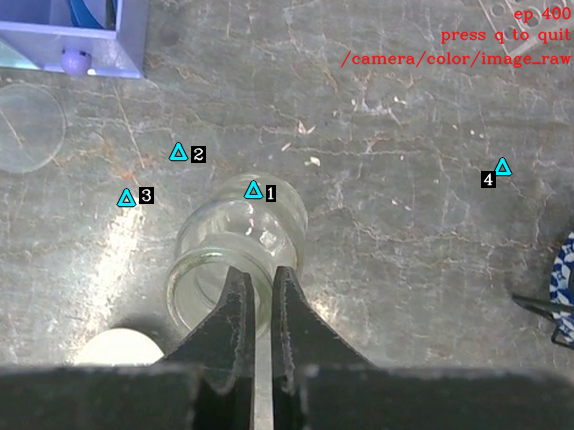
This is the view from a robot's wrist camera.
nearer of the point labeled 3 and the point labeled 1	point labeled 1
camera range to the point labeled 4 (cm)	35.1
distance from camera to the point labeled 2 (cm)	34.0
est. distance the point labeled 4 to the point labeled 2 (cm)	23.5
